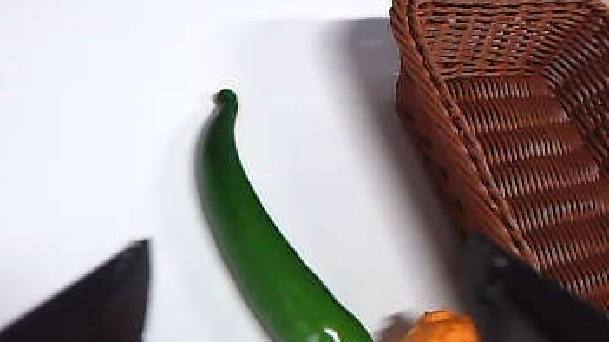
left or right of the gripper, the basket @ <592, 174>? Format: JSON
=> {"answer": "right"}
What is the remaining forward travel for the fingers to reach the cucumber @ <271, 261> in centimeters? Round it. Format: JSON
=> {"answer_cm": 19}
How much more must the gripper move forward for its fingers to be level with the basket @ <592, 174> in centimeters? Round it. Format: JSON
=> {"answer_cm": 34}
How should I move, left or right, to get my gripper in line with the cucumber @ <271, 261>? Format: JSON
=> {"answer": "left"}
